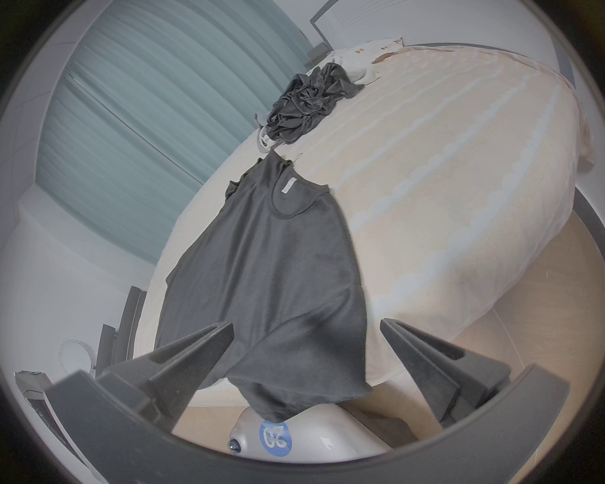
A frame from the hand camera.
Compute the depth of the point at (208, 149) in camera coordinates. Roughly 133.5 cm.
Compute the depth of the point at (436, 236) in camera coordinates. Roughly 10.9 cm.
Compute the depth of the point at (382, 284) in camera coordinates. Roughly 12.1 cm.
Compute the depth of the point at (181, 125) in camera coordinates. Roughly 109.4 cm.
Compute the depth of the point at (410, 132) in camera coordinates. Roughly 17.5 cm.
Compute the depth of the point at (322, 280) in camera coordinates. Roughly 15.0 cm.
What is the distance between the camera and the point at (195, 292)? I'd say 30.0 cm.
